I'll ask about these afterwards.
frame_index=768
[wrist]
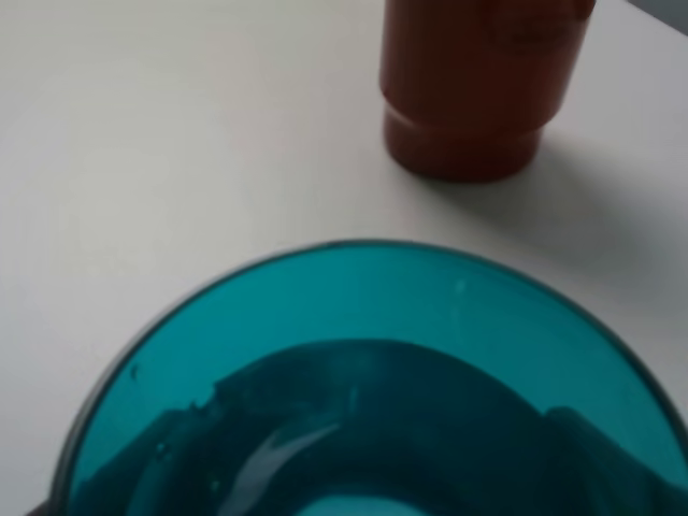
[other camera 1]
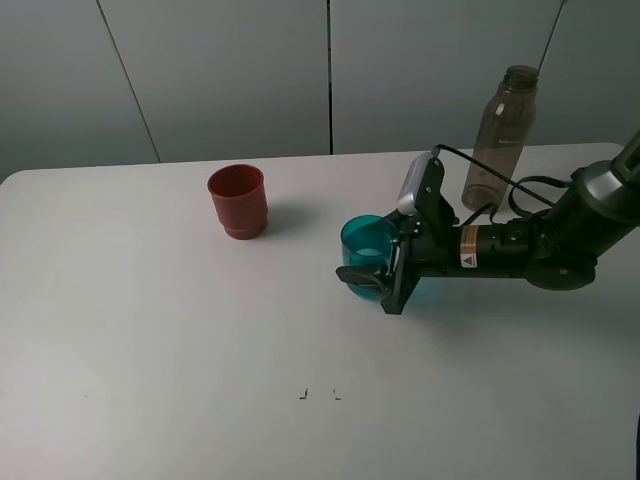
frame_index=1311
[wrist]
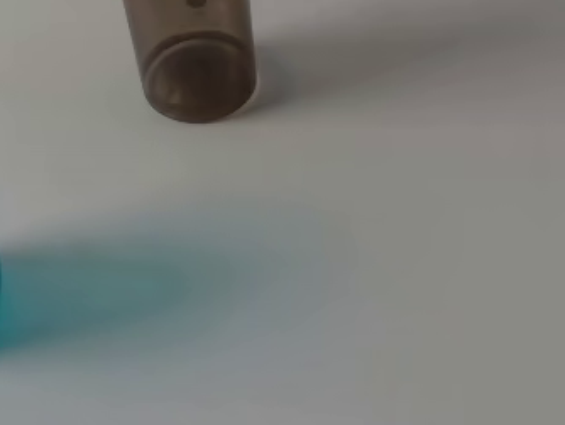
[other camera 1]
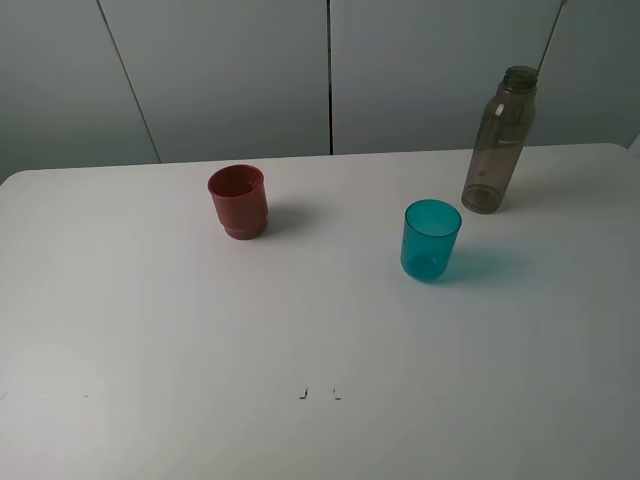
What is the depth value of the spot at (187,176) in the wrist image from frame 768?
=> Estimated at 0.254 m.
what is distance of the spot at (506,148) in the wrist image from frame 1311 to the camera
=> Its depth is about 0.481 m.
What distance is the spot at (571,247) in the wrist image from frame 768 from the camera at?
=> Its depth is about 0.225 m.
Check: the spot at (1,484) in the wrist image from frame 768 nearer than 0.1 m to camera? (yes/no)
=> no
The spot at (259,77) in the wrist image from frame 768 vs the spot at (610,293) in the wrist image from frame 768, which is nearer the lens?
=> The spot at (610,293) in the wrist image from frame 768 is nearer.
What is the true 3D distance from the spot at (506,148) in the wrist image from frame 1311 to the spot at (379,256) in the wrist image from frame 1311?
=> Close to 0.087 m.
